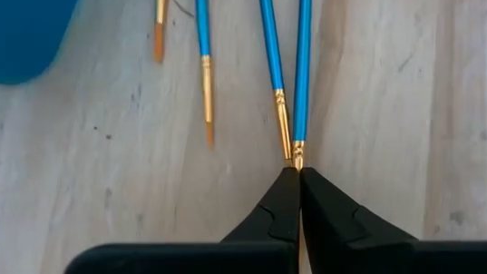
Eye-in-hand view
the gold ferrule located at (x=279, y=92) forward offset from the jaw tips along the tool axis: 1.5 cm
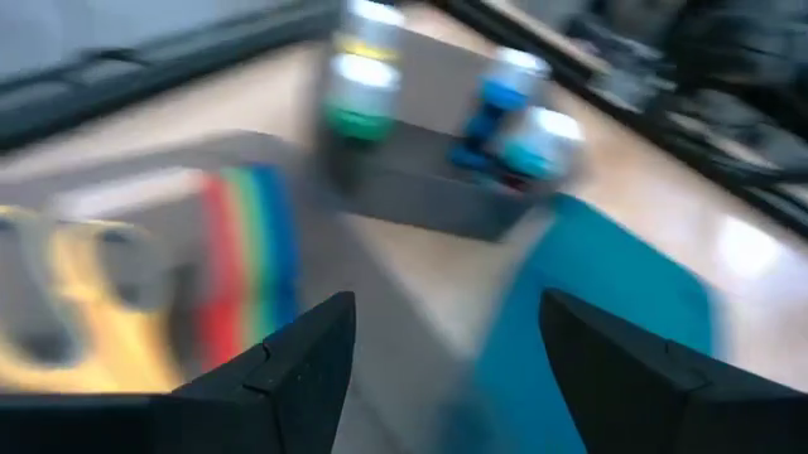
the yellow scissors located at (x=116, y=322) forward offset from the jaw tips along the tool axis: 3.7 cm
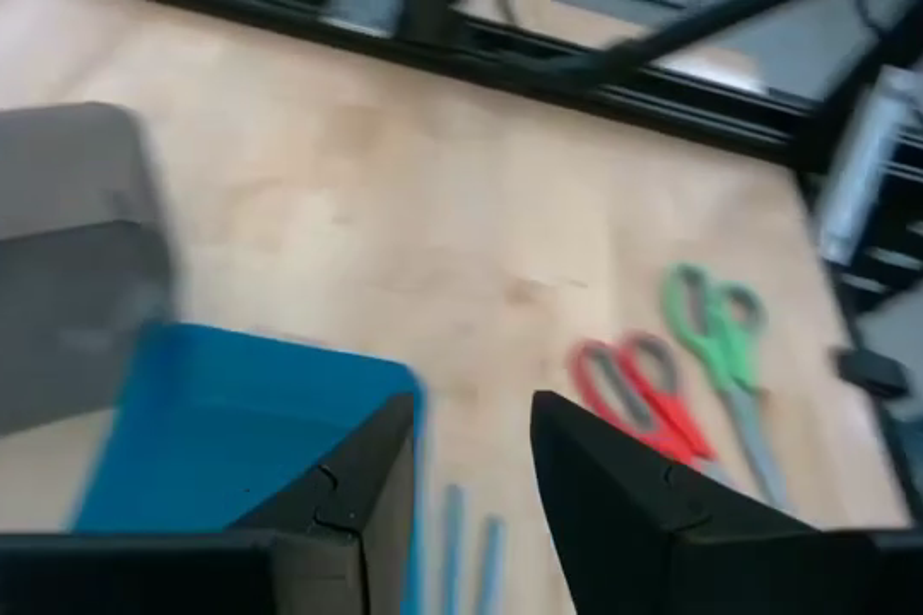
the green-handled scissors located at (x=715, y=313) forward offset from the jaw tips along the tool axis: 26.9 cm
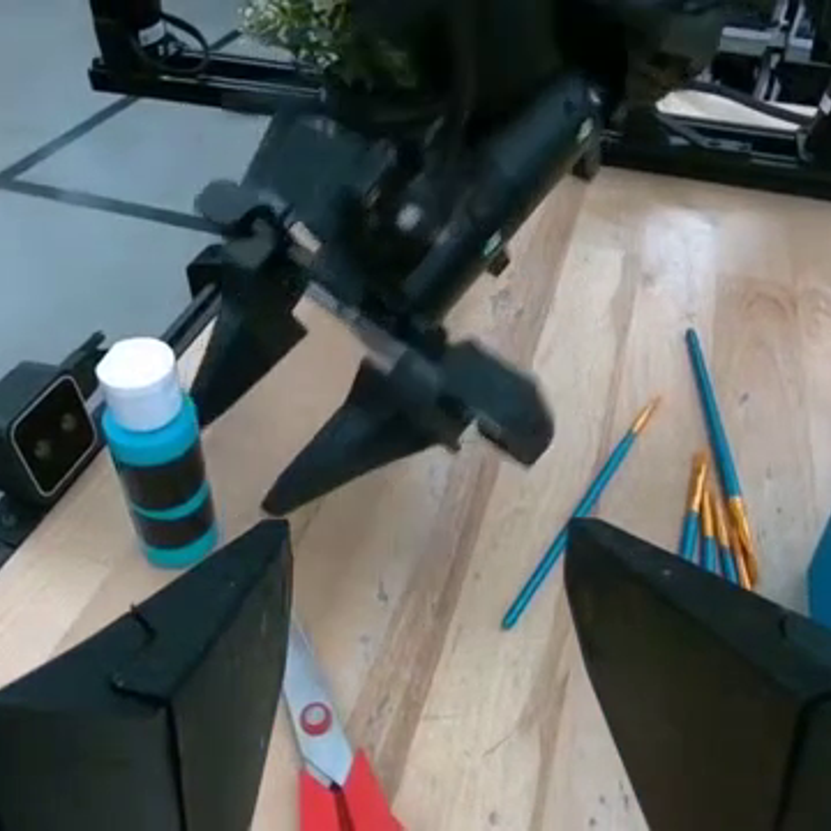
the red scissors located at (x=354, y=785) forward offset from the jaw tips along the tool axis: 9.1 cm
